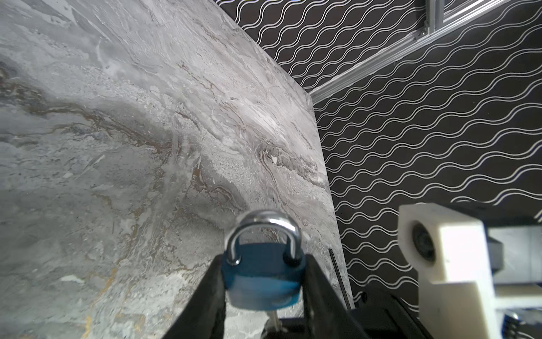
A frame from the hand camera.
Q1. open gripper how much for the blue padlock (centimeters)? Roughly is fine.
A1. 4 cm.

Q2. From this vantage point, how far off is the blue padlock (centimeters)? Roughly is fine.
A2. 8 cm.

Q3. Estimate the distance between the camera and the silver shackle. [centimeters] Roughly is fine.
A3. 7 cm.

